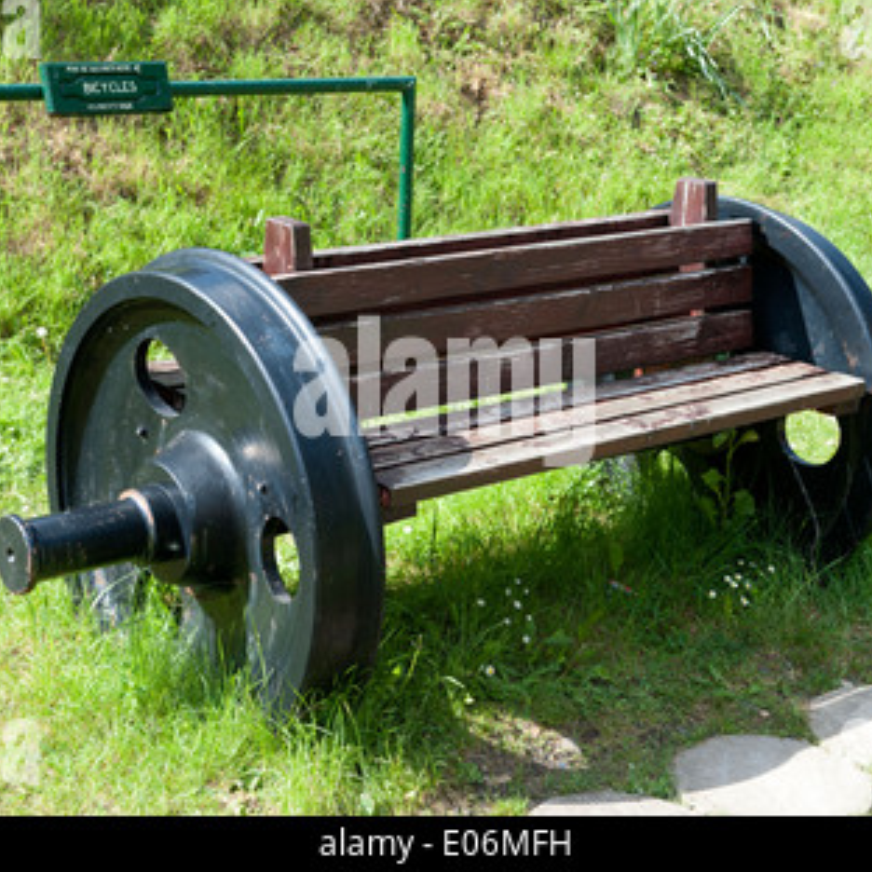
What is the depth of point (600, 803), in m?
3.129
